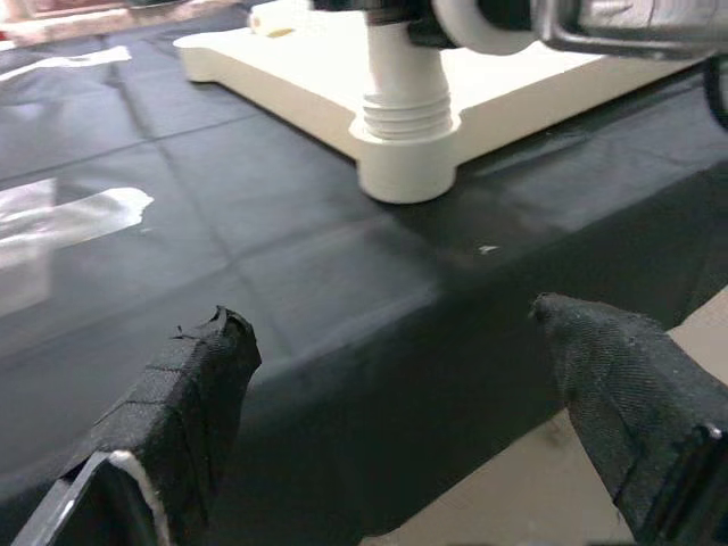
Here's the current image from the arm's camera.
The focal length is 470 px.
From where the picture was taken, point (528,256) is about 20.4 cm away.
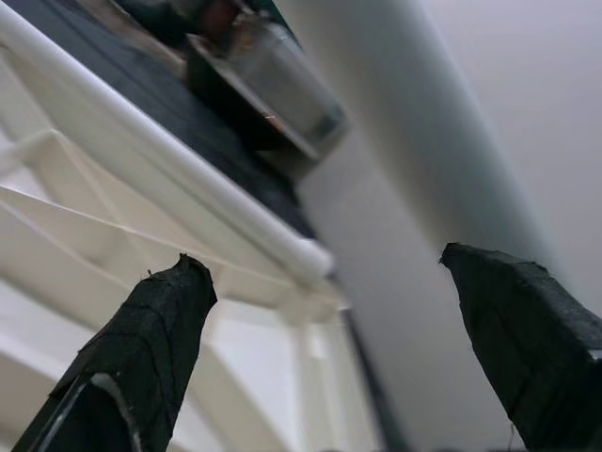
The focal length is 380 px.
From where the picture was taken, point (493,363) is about 8.3 cm away.
